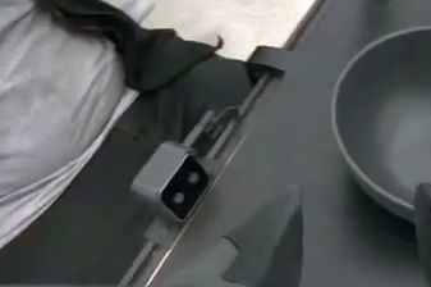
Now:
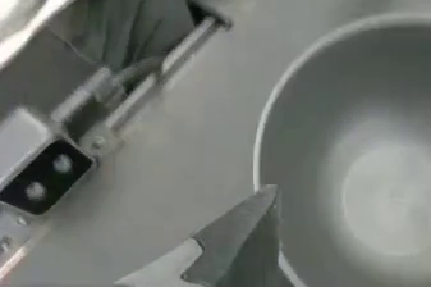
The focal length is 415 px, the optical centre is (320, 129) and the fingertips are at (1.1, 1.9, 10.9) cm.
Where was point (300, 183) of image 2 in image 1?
[364, 149]
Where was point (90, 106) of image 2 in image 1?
[203, 138]
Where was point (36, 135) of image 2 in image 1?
[179, 155]
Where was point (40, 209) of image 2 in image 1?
[181, 214]
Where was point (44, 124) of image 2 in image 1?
[182, 149]
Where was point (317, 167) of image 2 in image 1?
[372, 140]
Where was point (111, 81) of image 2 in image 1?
[213, 120]
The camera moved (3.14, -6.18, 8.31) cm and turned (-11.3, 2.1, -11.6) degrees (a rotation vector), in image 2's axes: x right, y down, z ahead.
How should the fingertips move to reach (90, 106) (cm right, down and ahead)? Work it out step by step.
Same point in image 1: (203, 138)
Lens distortion: small
Without the rotation = (203, 138) rotated by (11.3, -2.1, 11.6) degrees = (193, 29)
Disparity in x = 193 - 90 = 103 px
Pixels from centre = 193 - 320 = -127 px
Depth = (focal length * move right - pixels from centre * move ahead) / disparity = (415 * 3.14 - (-127) * 8.31) / 103 = (1303.1 - (-1055.37)) / 103 = 2358.47 / 103 = 22.9 cm
Right of the camera = (x - centre x) * depth / focal length = (90 - 320) * 22.9 / 415 = -12.7 cm
Down from the camera = (y - centre y) * depth / focal length = (106 - 129) * 22.9 / 415 = -1.3 cm
Offset = (right, down, depth) - fingertips = (-12.7, -1.3, 22.9) - (1.1, 1.9, 10.9) = (-13.8, -3.2, 12.0) cm
Between the fingers? no
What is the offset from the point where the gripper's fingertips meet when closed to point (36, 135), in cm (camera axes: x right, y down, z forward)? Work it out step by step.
Same point in image 1: (179, 155)
Lens distortion: small
Without the rotation = (179, 155) rotated by (11.3, -2.1, 11.6) degrees = (166, 42)
Disparity in x = 166 - 36 = 130 px
Pixels from centre = 166 - 320 = -154 px
Depth = (focal length * move right - pixels from centre * move ahead) / disparity = (415 * 3.14 - (-154) * 8.31) / 130 = (1303.1 - (-1279.74)) / 130 = 2582.84 / 130 = 19.9 cm
Right of the camera: about -13.8 cm
Down from the camera: about 0.3 cm
Offset = (right, down, depth) - fingertips = (-13.8, 0.3, 19.9) - (1.1, 1.9, 10.9) = (-14.9, -1.6, 9.0) cm
Between the fingers? no
